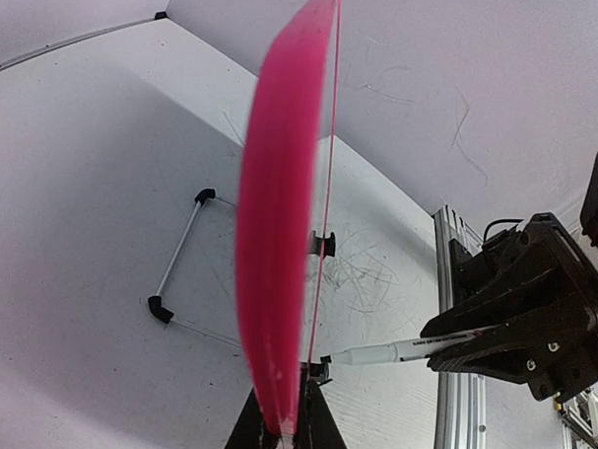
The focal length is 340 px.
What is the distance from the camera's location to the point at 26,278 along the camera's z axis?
20.3 cm

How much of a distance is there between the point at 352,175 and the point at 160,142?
335 millimetres

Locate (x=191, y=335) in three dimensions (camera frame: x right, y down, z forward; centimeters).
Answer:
(-9.1, 9.5, 26.6)

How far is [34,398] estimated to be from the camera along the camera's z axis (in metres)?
0.162

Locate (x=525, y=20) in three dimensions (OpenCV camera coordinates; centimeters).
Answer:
(41.5, -36.6, 43.3)

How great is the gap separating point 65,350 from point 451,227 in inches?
26.88

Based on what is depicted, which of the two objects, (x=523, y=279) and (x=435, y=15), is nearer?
(x=523, y=279)

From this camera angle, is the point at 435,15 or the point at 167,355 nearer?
the point at 167,355

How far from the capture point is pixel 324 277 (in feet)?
1.301

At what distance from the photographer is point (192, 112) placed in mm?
436

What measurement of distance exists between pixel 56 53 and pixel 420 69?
60.6 cm

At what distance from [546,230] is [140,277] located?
30.4cm

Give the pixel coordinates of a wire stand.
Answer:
(174,256)

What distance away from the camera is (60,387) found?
0.178 m

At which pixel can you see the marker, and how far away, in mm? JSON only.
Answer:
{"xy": [405, 351], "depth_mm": 138}

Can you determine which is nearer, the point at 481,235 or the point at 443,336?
the point at 443,336

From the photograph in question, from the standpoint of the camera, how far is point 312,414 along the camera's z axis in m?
0.072

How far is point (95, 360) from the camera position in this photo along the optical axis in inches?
8.11

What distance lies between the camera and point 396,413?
33.3cm
